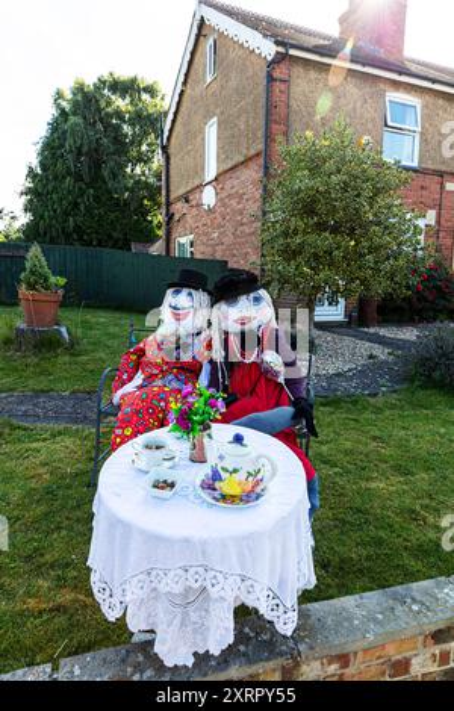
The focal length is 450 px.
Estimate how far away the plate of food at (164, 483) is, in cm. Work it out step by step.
Edges: (146, 481), (179, 481)
True span: about 12.4 cm
Apparent span = 179 - 146 = 33 px
Depth = focal length * true span / apparent span = 450 * 12.4 / 33 = 169.1 cm
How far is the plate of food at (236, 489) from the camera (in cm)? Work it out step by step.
Edges: (197, 485), (266, 487)
True span: about 25.0 cm
Apparent span = sqrt((266 - 197)^2 + (487 - 485)^2) = 69 px
Depth = focal length * true span / apparent span = 450 * 25.0 / 69 = 163.0 cm
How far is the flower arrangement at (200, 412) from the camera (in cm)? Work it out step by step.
Edges: (170, 409), (223, 409)
True span: about 23.1 cm
Apparent span = 223 - 170 = 53 px
Depth = focal length * true span / apparent span = 450 * 23.1 / 53 = 196.1 cm
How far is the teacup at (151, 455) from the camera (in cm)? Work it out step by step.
Edges: (132, 456), (177, 456)
True span: about 18.8 cm
Apparent span = 177 - 132 = 45 px
Depth = focal length * true span / apparent span = 450 * 18.8 / 45 = 188.0 cm
